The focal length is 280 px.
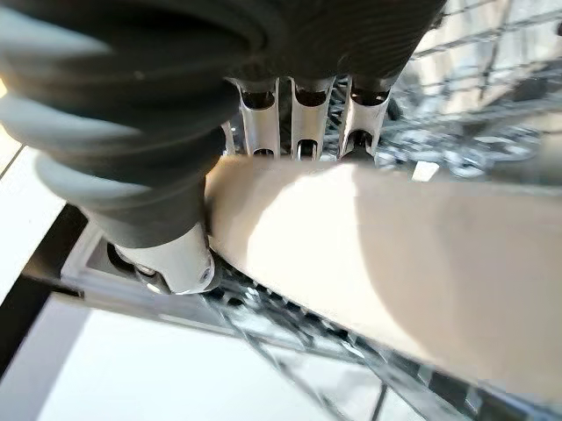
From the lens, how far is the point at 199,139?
0.227 ft

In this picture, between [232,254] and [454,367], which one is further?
[232,254]

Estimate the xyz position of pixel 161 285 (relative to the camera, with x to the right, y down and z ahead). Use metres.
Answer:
(-0.044, 0.025, 0.114)

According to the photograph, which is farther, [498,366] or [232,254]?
[232,254]

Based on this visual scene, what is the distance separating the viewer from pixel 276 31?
0.202ft

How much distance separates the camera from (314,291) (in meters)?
0.086

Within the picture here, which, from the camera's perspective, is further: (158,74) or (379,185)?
(379,185)

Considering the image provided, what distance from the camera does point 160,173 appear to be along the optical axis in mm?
66

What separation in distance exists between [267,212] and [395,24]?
62mm

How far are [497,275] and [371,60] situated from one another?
64mm

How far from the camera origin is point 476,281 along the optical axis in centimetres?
6.5

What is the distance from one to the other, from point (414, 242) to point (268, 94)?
3.33 inches

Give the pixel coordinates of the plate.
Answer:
(387, 272)

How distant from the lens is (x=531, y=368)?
2.27 inches

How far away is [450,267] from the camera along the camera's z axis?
0.068 m

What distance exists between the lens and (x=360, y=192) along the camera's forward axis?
8.3 cm

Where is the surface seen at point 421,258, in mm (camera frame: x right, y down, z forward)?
(39, 9, 71)
